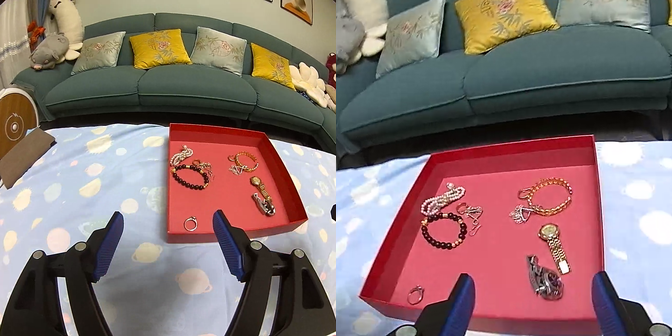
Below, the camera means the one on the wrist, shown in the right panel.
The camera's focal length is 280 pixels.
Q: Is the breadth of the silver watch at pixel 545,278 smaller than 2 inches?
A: yes
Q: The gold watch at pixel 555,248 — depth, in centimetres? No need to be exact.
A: Around 29 centimetres.
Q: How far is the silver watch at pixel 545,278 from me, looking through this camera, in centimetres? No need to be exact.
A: It's about 25 centimetres away.
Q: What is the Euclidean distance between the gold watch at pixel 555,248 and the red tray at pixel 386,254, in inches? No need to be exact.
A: 8 inches
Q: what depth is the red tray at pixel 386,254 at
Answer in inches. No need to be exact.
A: Somewhere near 11 inches.
